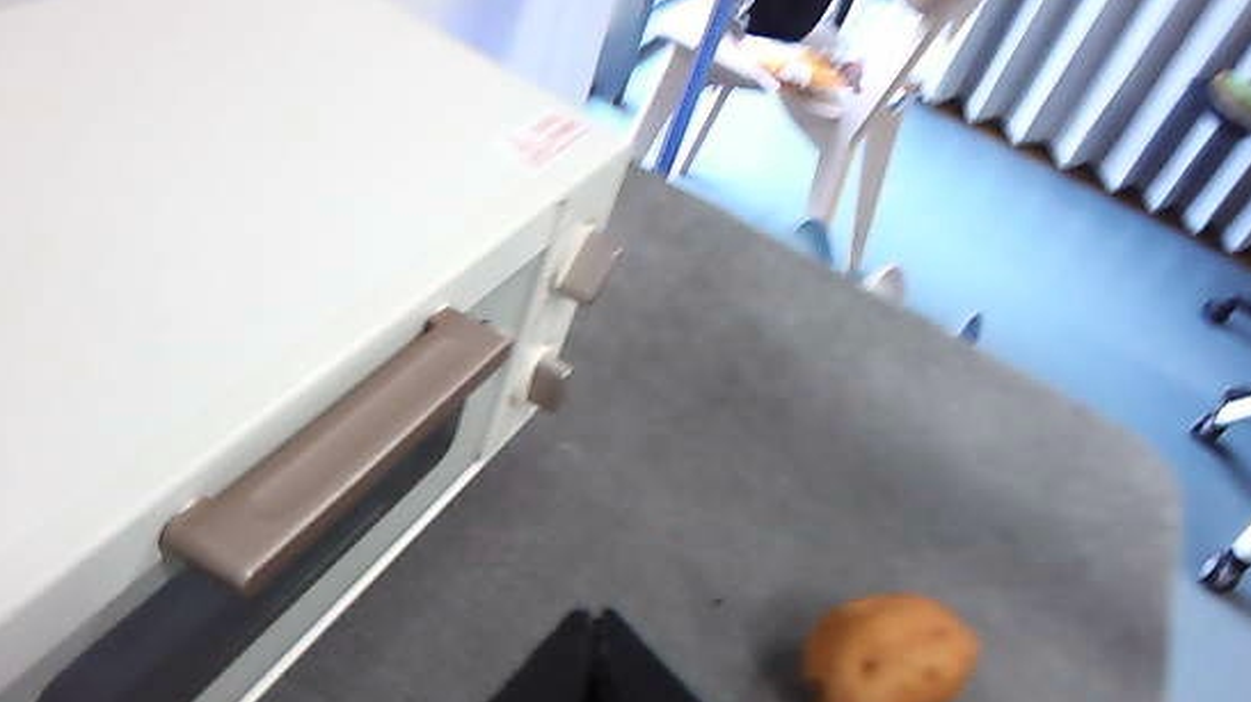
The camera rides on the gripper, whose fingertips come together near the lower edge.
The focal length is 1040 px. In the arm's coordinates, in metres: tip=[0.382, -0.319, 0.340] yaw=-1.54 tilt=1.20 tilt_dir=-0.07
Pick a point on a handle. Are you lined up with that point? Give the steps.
Handle: pixel (341, 447)
Where the gripper would land if lowered straight down: below the image
Offset right in the image ≈ -0.046 m
Offset up in the image ≈ 0.150 m
Image right, in the arm's axes = (cos(yaw), sin(yaw)) = (cos(-1.54), sin(-1.54)) = (0.031, -1.000)
Image up, in the arm's axes = (-sin(yaw), cos(yaw)) = (1.000, 0.031)
Move = offset right × image right + offset up × image up = -0.046 × (0.031, -1.000) + 0.150 × (1.000, 0.031) = (0.149, 0.051) m
New position = tip + move = (0.382, -0.319) + (0.149, 0.051) = (0.531, -0.268) m
Length of the move = √(0.149² + 0.051²) = 0.157 m
Lined up (within 0.02 m)? 0.157 ≥ 0.02, so no
